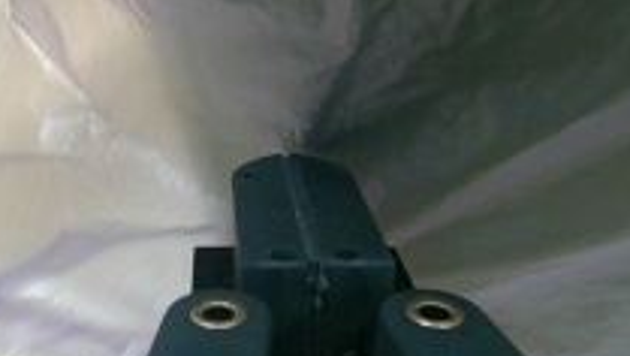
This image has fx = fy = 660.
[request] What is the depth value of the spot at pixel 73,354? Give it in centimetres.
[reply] ~21.1 cm.
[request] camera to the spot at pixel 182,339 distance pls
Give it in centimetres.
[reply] ~6.8 cm.
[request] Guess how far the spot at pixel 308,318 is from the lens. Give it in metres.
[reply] ~0.083 m.
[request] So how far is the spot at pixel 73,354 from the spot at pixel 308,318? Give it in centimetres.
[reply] ~15.7 cm.
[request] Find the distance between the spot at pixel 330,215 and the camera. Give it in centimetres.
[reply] ~9.6 cm.
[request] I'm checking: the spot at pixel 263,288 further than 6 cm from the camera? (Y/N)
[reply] Y.
